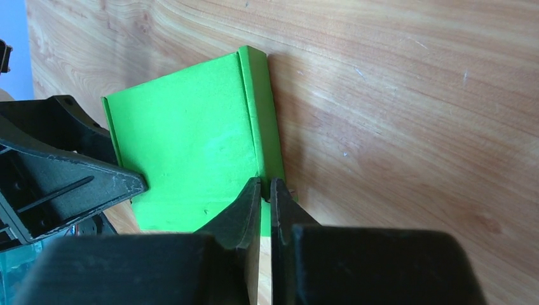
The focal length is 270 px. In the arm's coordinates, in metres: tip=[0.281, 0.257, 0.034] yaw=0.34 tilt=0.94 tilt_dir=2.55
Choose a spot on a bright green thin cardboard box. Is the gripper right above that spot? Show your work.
Bright green thin cardboard box: at (193, 122)
Going straight down, the gripper lands at: (282, 174)
Error right in the picture ≈ -0.041 m
Error up in the picture ≈ 0.032 m
Picture right, in the arm's axes = (cos(yaw), sin(yaw)) = (cos(0.34), sin(0.34)) = (0.943, 0.333)
Picture up, in the arm's axes = (-sin(yaw), cos(yaw)) = (-0.333, 0.943)
Move = error right × picture right + error up × picture up = -0.041 × (0.943, 0.333) + 0.032 × (-0.333, 0.943) = (-0.049, 0.017) m
Target = tip + move = (0.281, 0.257) + (-0.049, 0.017) = (0.232, 0.274) m
Length of the move = √((-0.049)² + 0.017²) = 0.052 m
Lined up (within 0.02 m)? 0.052 ≥ 0.02, so no
